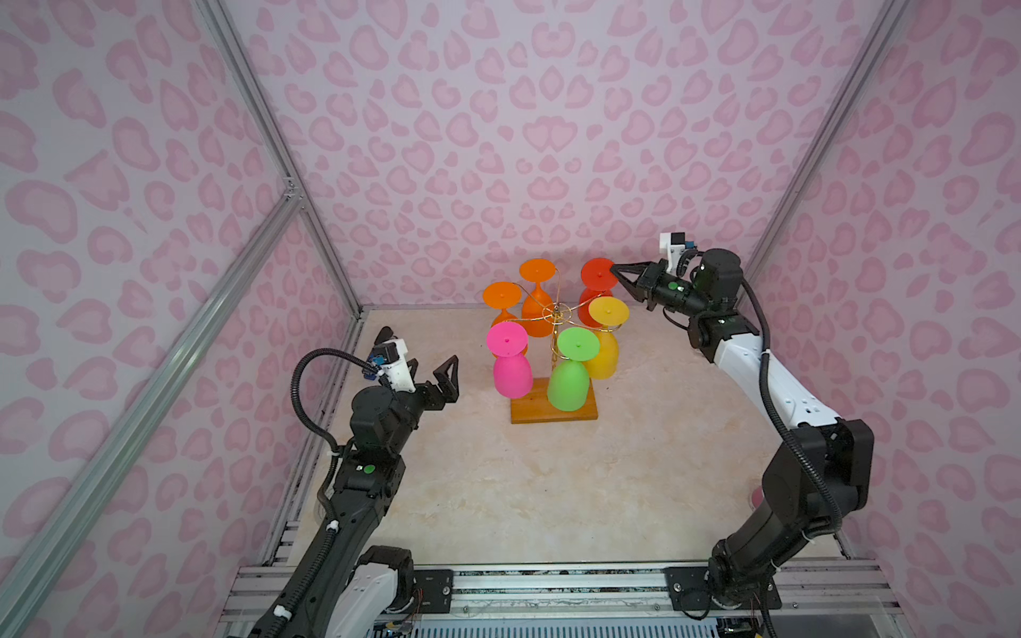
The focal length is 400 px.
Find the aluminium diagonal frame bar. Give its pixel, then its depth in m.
(289, 206), 0.888 m
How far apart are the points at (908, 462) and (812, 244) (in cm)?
50.3
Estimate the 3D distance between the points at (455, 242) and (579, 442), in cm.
62.1
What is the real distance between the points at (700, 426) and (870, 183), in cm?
61.3
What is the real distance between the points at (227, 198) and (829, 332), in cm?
128.8
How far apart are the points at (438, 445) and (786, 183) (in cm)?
105.2
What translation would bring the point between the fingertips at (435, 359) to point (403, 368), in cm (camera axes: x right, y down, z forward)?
-2.9, 1.1, -10.6
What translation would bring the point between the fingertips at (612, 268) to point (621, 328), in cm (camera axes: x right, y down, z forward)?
0.6, 11.9, -5.1
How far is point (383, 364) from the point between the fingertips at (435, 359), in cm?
14.1
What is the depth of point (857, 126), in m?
0.807
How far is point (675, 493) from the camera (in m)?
0.872
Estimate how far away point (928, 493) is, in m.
0.686
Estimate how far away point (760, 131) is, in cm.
87.6
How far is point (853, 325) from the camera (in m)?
0.840
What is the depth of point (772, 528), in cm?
54.6
